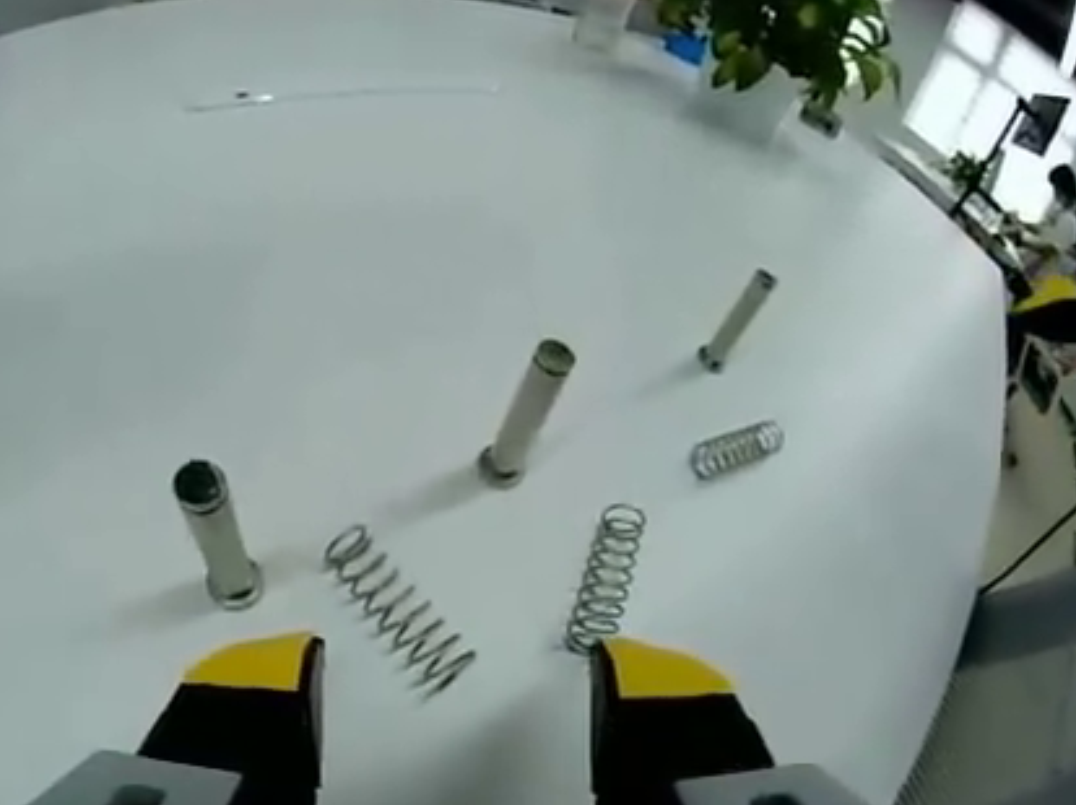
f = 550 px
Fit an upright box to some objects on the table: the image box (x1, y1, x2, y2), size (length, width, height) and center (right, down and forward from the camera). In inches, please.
- metal cylindrical pin: [172, 460, 263, 610]; [0.5, 0.4, 2.3]; [-2.9, 1.4, 4.4] in
- metal cylindrical pin: [478, 340, 577, 488]; [0.5, 0.4, 2.3]; [-0.2, 0.3, 6.7] in

